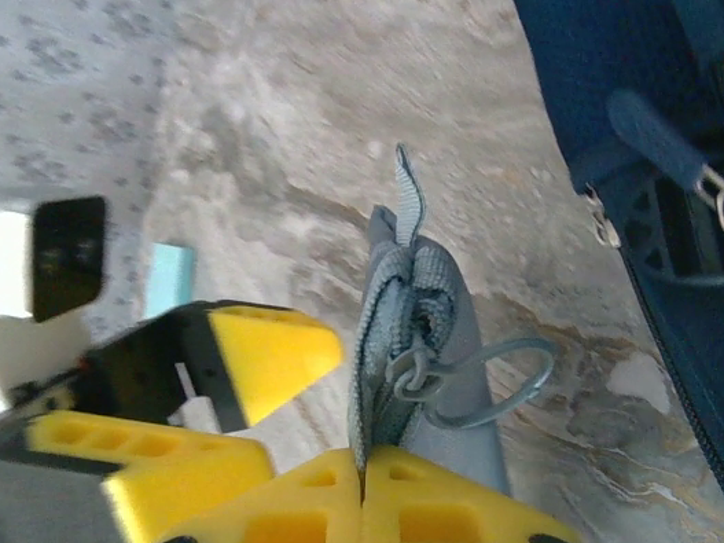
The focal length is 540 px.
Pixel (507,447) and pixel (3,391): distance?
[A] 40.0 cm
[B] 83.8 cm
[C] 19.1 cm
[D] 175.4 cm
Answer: C
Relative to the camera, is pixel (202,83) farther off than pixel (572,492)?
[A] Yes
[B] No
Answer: A
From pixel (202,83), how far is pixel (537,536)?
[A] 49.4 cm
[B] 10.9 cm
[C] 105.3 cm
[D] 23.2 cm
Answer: A
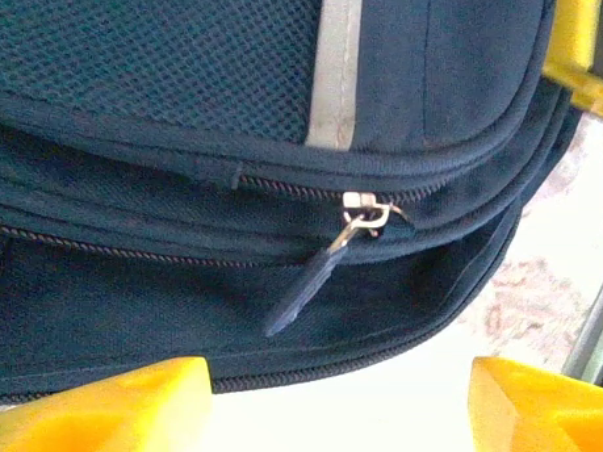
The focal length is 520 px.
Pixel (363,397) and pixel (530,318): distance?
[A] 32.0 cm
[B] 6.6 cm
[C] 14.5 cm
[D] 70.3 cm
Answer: C
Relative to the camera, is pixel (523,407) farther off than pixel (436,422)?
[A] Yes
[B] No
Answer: B
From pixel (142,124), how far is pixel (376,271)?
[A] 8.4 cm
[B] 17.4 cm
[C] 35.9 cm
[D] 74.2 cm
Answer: A
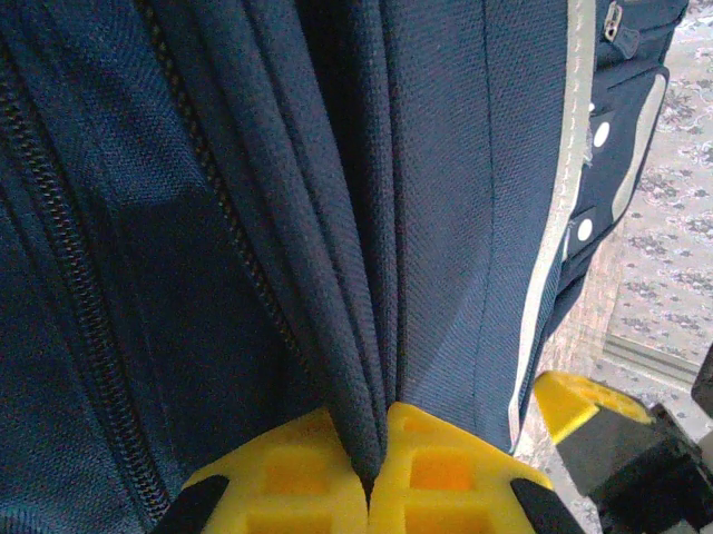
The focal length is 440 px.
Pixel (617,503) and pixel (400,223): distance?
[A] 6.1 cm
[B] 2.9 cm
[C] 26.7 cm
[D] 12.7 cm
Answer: C
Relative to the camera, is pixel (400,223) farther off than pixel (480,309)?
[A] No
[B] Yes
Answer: A
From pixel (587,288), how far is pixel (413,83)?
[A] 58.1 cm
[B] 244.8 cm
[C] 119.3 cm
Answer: A
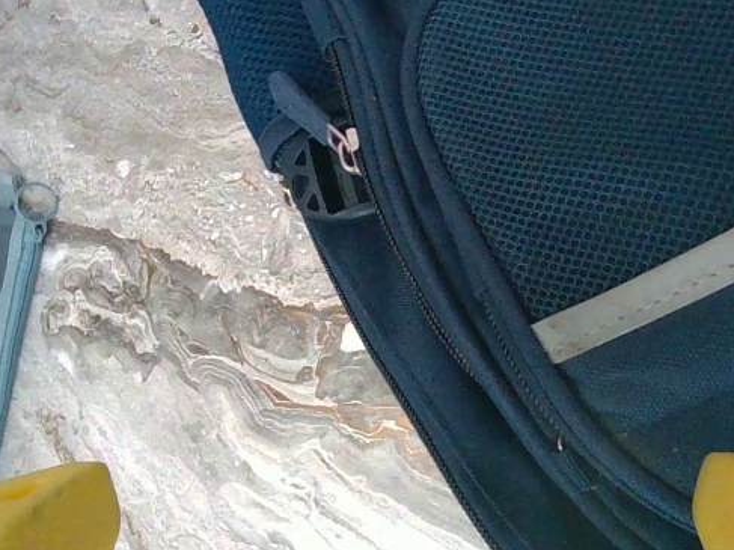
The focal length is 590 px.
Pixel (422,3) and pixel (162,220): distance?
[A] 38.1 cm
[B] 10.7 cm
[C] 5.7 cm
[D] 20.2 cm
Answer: D
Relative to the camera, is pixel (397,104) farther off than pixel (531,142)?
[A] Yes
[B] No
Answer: A
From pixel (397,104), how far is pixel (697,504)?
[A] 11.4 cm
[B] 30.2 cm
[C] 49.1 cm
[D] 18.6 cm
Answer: A
